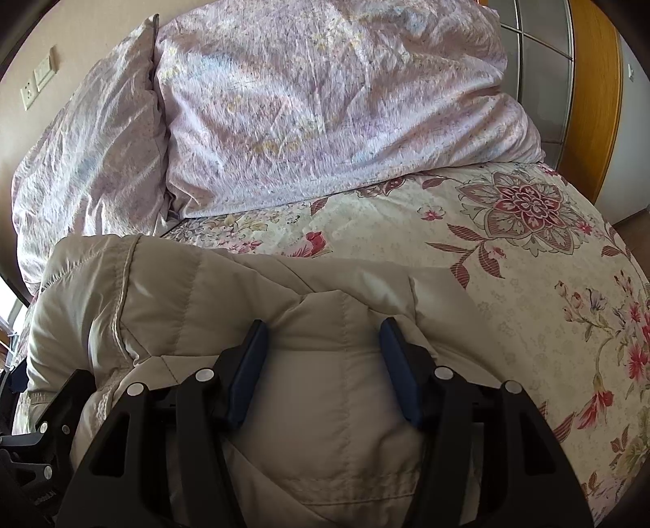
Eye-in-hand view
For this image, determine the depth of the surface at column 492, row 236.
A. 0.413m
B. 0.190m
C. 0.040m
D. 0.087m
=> B
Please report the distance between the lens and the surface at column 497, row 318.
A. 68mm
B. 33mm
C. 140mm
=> C
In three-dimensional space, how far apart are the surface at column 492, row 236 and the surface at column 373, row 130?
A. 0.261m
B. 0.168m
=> B
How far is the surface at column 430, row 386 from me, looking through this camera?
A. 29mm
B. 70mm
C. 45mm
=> B
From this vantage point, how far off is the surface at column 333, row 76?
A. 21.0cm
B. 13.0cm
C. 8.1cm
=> A
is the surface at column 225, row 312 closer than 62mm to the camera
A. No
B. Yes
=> A
